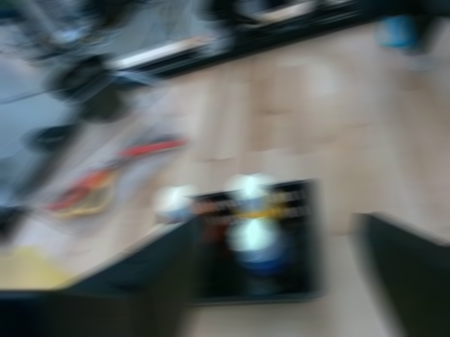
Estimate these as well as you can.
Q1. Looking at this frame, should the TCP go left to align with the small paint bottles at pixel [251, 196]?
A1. yes

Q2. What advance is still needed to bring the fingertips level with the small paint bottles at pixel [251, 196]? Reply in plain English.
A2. The small paint bottles at pixel [251, 196]: 12.1 cm.

